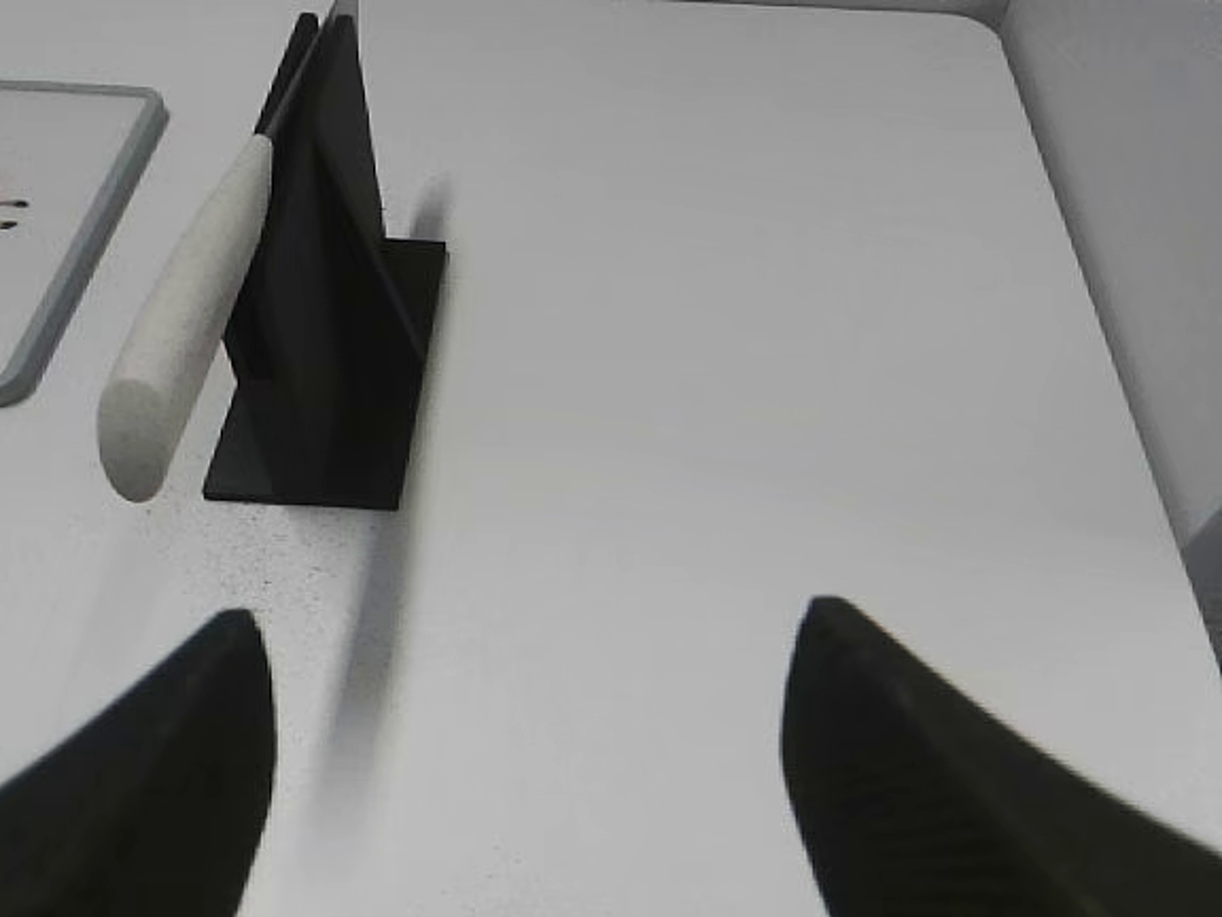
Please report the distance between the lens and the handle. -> approx. 275 millimeters
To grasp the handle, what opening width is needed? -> approx. 21 millimeters
